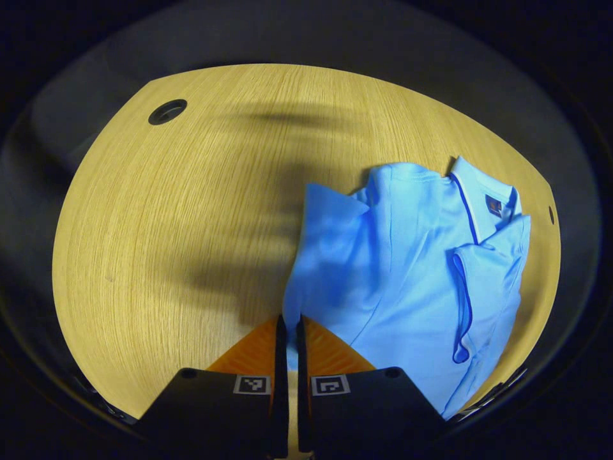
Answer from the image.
Is it more than 34 centimeters from the camera to pixel (x=355, y=143)?
Answer: no
What's the length of the vector from pixel (x=350, y=223) to pixel (x=214, y=97), in centimeters? Reply in plain English.
Answer: The direct distance between pixel (x=350, y=223) and pixel (x=214, y=97) works out to 24.7 centimeters.
Distance from camera: which is greater, pixel (x=214, y=97) or pixel (x=412, y=273)? Reply in plain English.
Answer: Between pixel (x=214, y=97) and pixel (x=412, y=273), the one lying at greater depth is pixel (x=214, y=97).
is pixel (x=350, y=223) closer than 7 centimeters to the camera
Answer: no
Depth check: is pixel (x=321, y=373) in front of pixel (x=234, y=204) from the camera's point of view?
Answer: yes
